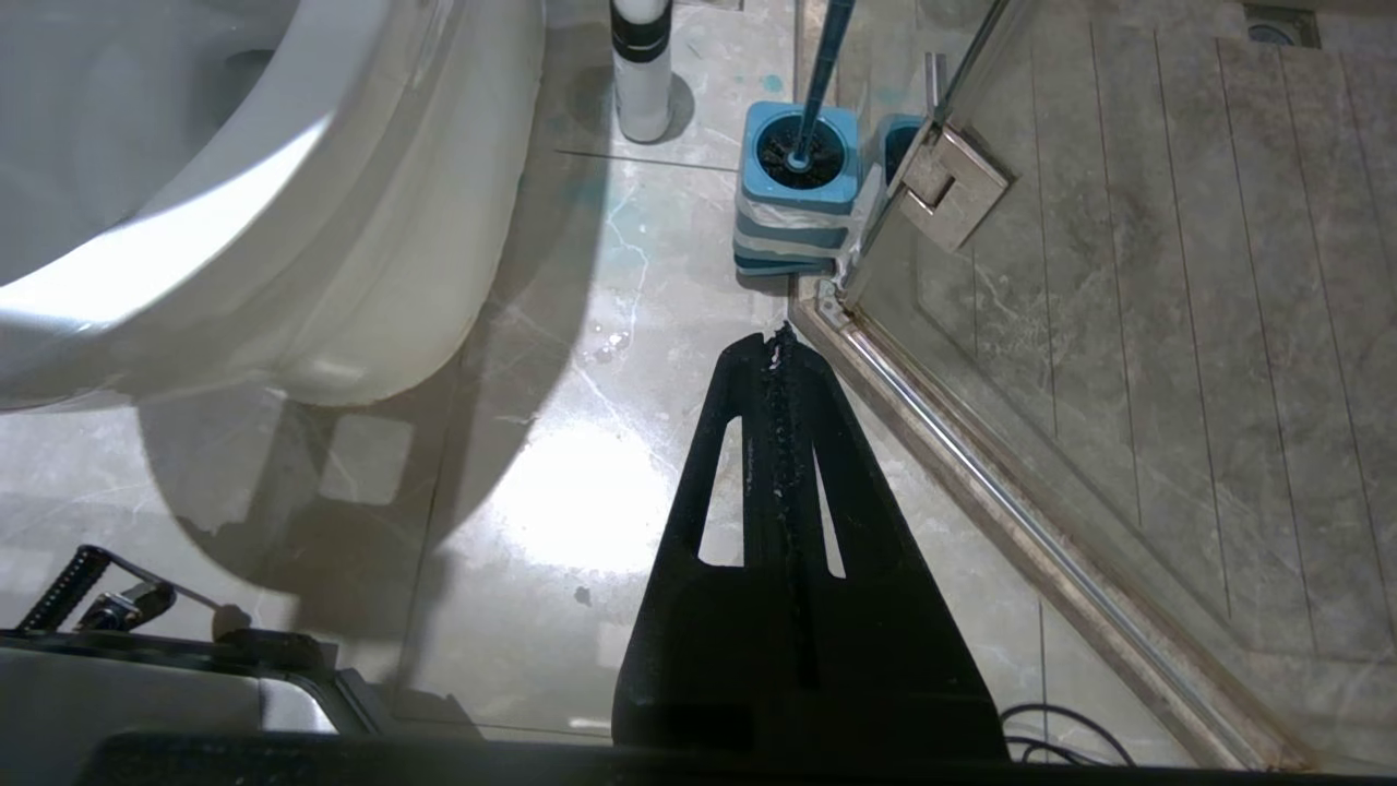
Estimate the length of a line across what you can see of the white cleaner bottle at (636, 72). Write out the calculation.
True size ~ 5.8 cm
Edges: (613, 72), (671, 72)
Size in the image = 671 - 613 = 58 px
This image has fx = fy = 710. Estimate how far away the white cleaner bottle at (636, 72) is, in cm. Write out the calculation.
Depth = focal length * true size / size in the image = 710 * 5.8 / 58 = 71.0 cm
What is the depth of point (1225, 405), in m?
0.465
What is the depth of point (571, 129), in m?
0.809
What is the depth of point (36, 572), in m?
0.627
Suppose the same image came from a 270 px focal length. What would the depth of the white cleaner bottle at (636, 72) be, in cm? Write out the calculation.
Depth = focal length * true size / size in the image = 270 * 5.8 / 58 = 27.0 cm
